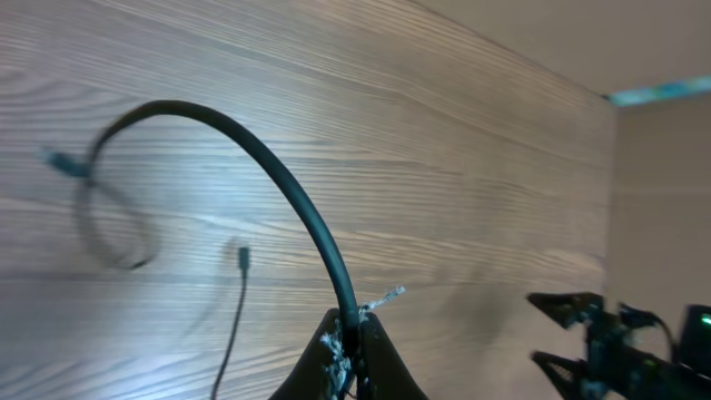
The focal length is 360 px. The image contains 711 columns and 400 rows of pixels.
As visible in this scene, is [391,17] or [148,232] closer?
[148,232]

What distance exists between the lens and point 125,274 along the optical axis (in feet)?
1.288

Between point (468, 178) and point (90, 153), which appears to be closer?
point (90, 153)

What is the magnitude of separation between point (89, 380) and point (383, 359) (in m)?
0.451

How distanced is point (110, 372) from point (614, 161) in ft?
3.528

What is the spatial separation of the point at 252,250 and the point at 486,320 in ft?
1.502

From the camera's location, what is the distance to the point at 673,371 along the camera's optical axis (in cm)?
37.9

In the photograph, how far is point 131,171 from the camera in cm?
39.5

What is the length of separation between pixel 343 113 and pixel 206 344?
352 millimetres

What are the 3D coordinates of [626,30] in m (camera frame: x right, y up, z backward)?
(0.460, 0.287, -0.604)

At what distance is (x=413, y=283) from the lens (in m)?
0.584

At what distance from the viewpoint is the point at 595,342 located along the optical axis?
16.46 inches

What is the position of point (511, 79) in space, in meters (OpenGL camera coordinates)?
(0.303, 0.234, -0.699)

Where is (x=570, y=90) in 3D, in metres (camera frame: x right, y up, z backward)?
(0.479, 0.243, -0.797)

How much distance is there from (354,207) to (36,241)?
1.186ft

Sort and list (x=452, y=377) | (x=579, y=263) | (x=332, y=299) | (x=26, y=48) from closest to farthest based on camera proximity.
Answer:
(x=26, y=48), (x=332, y=299), (x=452, y=377), (x=579, y=263)

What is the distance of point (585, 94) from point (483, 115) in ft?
1.157

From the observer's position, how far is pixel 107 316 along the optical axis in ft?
1.260

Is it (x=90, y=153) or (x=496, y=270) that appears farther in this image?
(x=496, y=270)

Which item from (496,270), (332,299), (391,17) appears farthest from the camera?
(496,270)

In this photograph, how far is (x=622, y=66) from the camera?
2.359 feet

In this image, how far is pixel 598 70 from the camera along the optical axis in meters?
0.744

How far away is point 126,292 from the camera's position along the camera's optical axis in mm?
393
